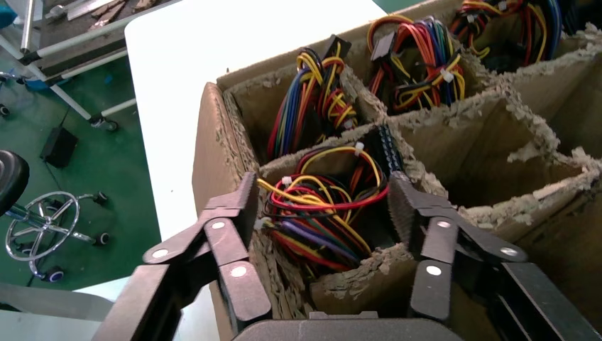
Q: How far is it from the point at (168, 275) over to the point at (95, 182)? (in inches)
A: About 75.3 in
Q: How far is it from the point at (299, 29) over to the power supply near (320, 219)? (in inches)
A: About 25.4 in
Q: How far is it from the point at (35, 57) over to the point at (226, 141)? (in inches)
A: About 67.4 in
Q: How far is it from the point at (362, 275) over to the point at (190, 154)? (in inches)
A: About 19.5 in
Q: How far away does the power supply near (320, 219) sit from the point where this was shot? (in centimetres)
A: About 18.0 cm
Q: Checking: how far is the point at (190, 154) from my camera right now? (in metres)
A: About 0.583 m
